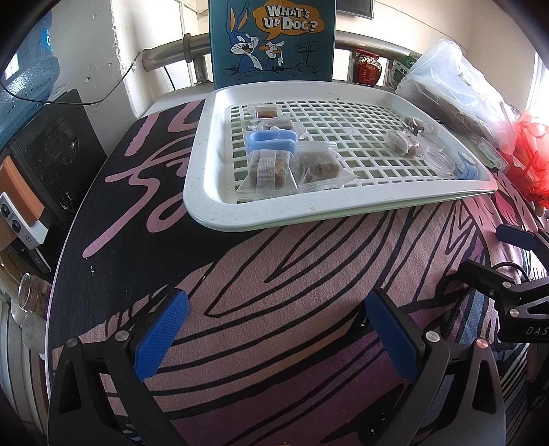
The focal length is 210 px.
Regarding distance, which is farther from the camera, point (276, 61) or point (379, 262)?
point (276, 61)

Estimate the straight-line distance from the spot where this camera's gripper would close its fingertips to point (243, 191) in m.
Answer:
0.065

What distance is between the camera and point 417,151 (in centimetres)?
18.5

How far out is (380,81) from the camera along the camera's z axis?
443mm

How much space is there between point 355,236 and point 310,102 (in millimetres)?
226

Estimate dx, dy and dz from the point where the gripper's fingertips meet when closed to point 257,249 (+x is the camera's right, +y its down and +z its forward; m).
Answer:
(-0.011, -0.023, 0.002)

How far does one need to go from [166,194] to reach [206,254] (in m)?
0.076

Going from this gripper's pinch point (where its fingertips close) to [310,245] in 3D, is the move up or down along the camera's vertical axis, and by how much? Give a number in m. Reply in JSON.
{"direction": "up", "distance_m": 0.025}

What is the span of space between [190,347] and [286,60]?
1.586ft

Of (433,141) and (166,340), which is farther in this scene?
(433,141)

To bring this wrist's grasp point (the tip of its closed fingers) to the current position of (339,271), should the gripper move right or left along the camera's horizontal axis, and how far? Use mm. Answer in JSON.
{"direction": "right", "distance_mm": 39}

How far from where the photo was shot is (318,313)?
108 millimetres

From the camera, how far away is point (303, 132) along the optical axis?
0.661 ft

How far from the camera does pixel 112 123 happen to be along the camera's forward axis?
301mm

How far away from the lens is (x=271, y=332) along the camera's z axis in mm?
102

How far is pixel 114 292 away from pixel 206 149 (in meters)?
0.123

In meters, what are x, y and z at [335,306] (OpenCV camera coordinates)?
(0.034, 0.043, 0.110)

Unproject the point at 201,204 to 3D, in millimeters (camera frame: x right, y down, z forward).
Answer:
(-40, -14, 108)

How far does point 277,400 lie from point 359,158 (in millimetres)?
193

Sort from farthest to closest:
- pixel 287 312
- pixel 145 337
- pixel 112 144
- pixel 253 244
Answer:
pixel 112 144, pixel 253 244, pixel 287 312, pixel 145 337

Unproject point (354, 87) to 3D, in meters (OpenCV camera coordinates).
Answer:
(0.127, -0.228, 0.265)

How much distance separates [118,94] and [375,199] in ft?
1.552

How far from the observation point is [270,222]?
0.332 feet

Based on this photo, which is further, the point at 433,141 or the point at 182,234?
the point at 433,141

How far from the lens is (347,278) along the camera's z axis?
0.120 m

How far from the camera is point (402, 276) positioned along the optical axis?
0.119 m

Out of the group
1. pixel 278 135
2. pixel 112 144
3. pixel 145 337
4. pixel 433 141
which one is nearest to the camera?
pixel 145 337
